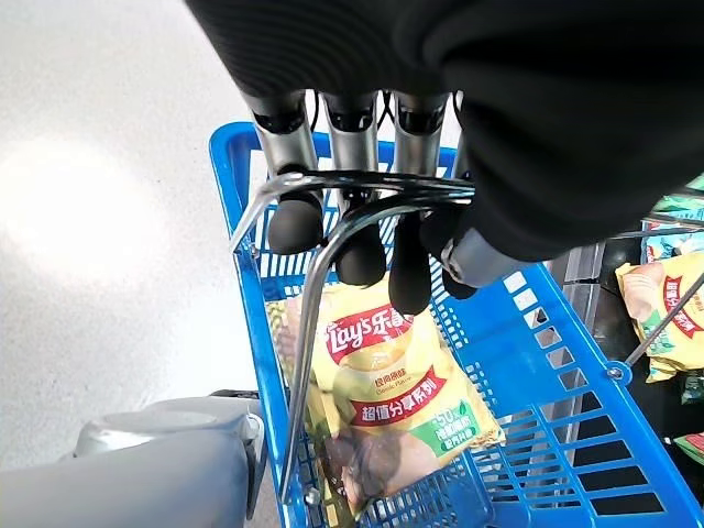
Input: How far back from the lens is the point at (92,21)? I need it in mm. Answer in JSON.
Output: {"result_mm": 737}
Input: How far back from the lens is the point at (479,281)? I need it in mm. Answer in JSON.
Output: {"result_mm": 106}
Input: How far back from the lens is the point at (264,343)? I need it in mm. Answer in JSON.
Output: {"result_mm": 221}
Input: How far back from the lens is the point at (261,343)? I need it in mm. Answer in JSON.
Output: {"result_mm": 220}
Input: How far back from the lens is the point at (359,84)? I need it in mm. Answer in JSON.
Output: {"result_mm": 76}
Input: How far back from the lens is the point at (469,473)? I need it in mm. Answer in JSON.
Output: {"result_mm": 378}
